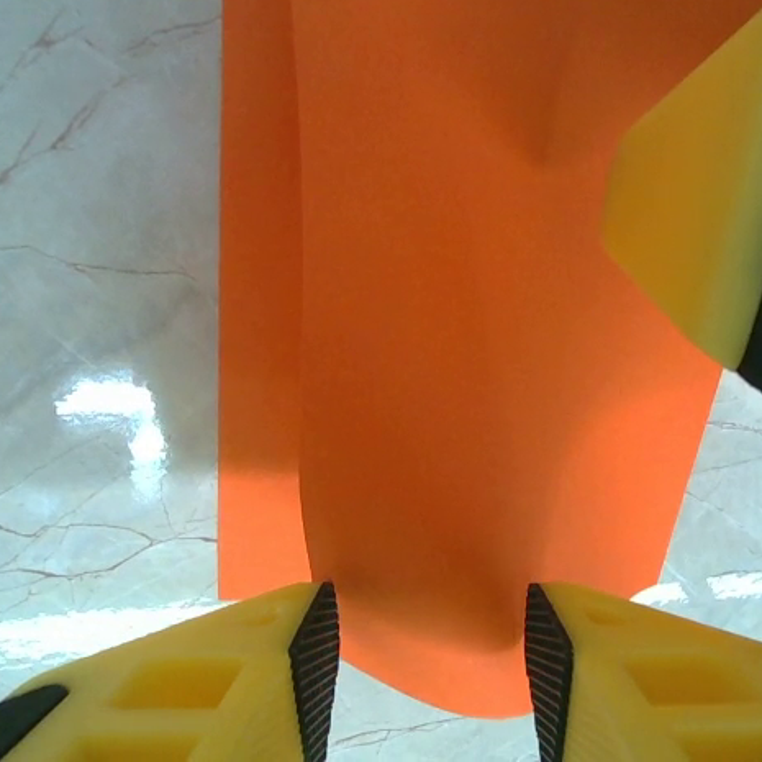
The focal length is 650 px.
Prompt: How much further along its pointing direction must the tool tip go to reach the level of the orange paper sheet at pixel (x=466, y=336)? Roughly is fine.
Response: 3 centimetres

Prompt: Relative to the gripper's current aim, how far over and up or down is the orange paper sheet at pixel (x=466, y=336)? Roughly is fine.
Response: right 1 centimetre / up 3 centimetres

